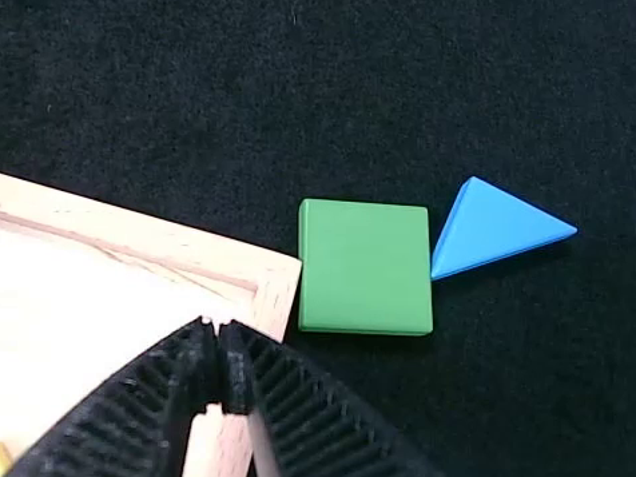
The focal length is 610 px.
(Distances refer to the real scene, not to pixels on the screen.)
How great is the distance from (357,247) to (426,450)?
0.057 meters

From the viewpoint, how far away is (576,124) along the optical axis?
203 mm

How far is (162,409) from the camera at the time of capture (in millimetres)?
99

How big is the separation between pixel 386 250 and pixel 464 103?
6.0 cm

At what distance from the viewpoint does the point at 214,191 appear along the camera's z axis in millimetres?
172

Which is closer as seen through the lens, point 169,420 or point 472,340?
point 169,420

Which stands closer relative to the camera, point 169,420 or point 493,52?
point 169,420

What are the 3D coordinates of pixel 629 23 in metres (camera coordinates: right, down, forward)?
(0.106, -0.073, 0.220)

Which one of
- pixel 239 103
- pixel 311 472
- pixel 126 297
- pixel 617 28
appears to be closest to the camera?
pixel 311 472

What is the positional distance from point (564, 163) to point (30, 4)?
170mm

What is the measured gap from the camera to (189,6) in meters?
0.187

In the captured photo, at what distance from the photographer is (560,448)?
171 mm

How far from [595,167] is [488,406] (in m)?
0.085

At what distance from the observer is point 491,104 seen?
0.199m

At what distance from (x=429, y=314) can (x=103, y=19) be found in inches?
5.07

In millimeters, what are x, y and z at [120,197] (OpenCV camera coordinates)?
(-55, -12, 166)

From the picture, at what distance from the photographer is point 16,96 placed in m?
0.168

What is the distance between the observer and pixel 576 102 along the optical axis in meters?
0.206

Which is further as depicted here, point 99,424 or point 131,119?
point 131,119

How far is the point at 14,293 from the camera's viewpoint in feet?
0.498

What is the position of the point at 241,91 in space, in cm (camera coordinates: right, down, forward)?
(-2.3, -4.4, 18.3)

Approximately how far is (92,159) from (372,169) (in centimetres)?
8.1

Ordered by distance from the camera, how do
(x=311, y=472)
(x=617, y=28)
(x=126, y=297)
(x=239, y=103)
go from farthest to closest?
1. (x=617, y=28)
2. (x=239, y=103)
3. (x=126, y=297)
4. (x=311, y=472)
